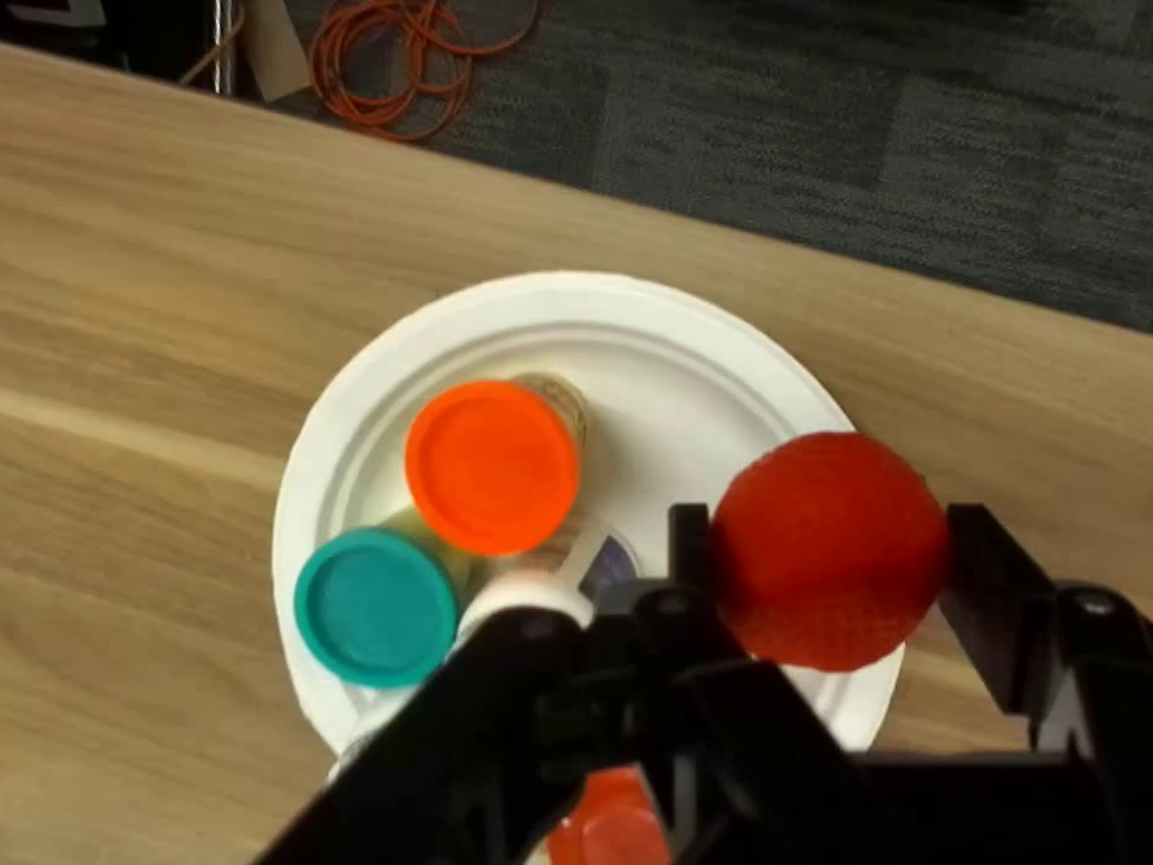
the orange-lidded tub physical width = 5.1 cm
